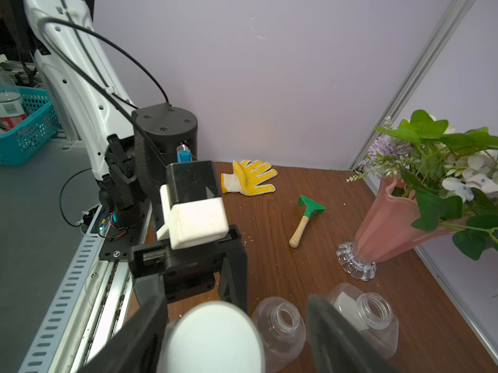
In the camera image, which one lacks the other on its left side: the square bottle located at <371, 315> or the small bottle located at <279, 322>?
the small bottle
Which side of the small bottle located at <279, 322>, right or left in the camera view, faces away from the square bottle located at <371, 315>?
left
